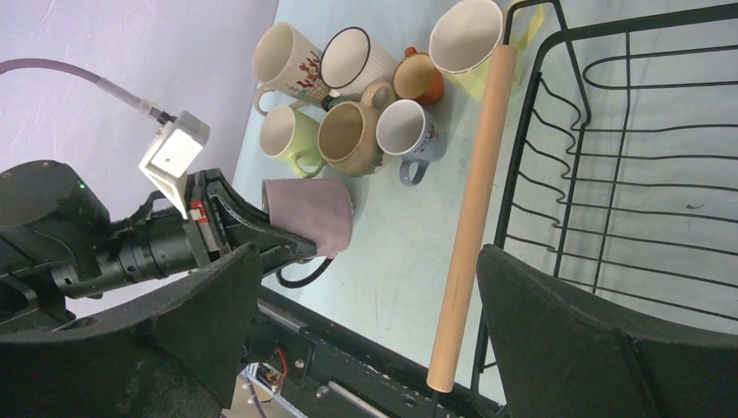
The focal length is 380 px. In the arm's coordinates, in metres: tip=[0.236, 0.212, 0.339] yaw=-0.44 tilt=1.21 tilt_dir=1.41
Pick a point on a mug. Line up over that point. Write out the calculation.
Mug: at (411, 138)
Where the gripper would land: (549, 278)
Offset right in the picture ≈ -0.126 m
Offset up in the picture ≈ 0.168 m
Picture right, in the arm's axes = (cos(yaw), sin(yaw)) = (cos(-0.44), sin(-0.44)) = (0.905, -0.426)
Picture up, in the arm's axes = (-sin(yaw), cos(yaw)) = (0.426, 0.905)
Move = offset right · picture right + offset up · picture up = -0.126 · (0.905, -0.426) + 0.168 · (0.426, 0.905) = (-0.042, 0.206) m
Target = tip + move = (0.236, 0.212) + (-0.042, 0.206) = (0.194, 0.418) m
Length of the move = √((-0.042)² + 0.206²) = 0.210 m
Lined up before moving (within 0.02 m)? 0.210 ≥ 0.02, so no
